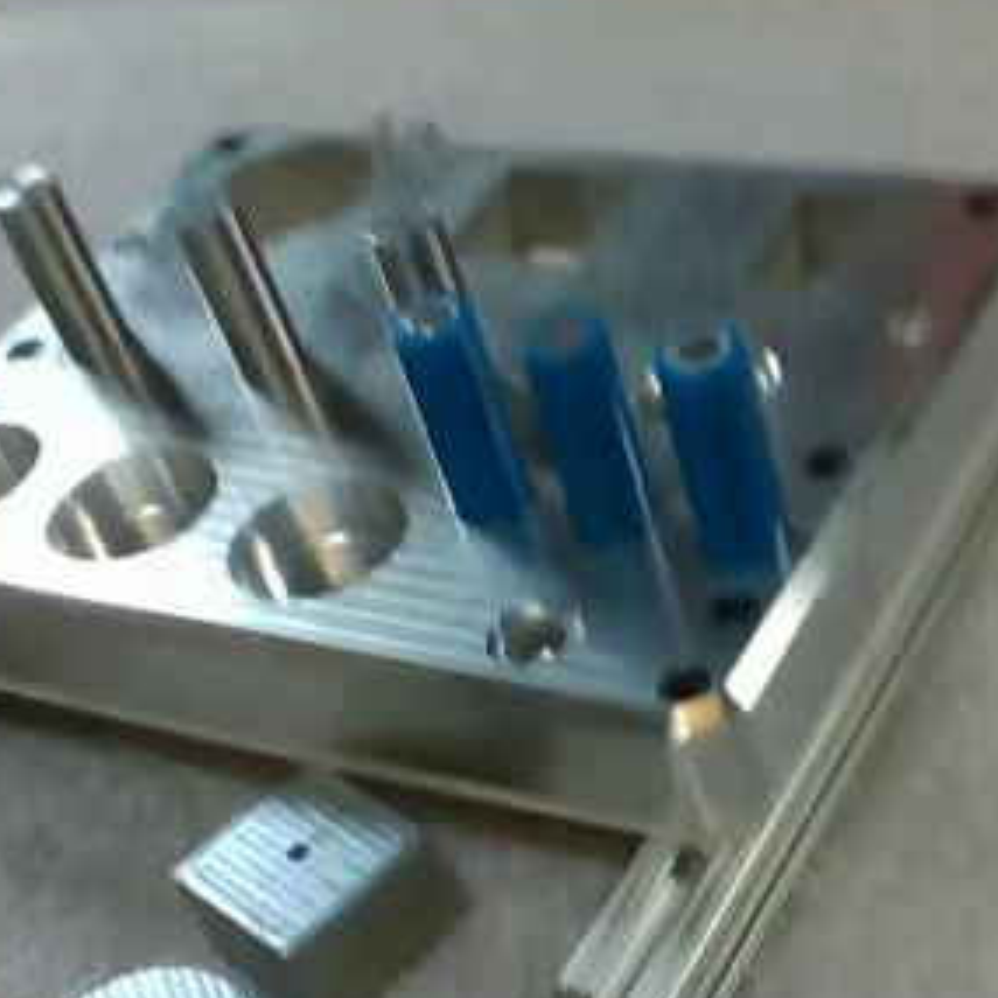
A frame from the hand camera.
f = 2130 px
- What gripper opening do I need for the blue cylinder @ (705, 372), in cm? No need to be exact.
- Approximately 2 centimetres.
- How far does the blue cylinder @ (705, 372) lie from the point of view of this shot, in cm? No need to be exact.
- Approximately 40 centimetres.
- I'd like the real length of the blue cylinder @ (705, 372), please. Use cm. No need to be exact.
- Approximately 5 centimetres.
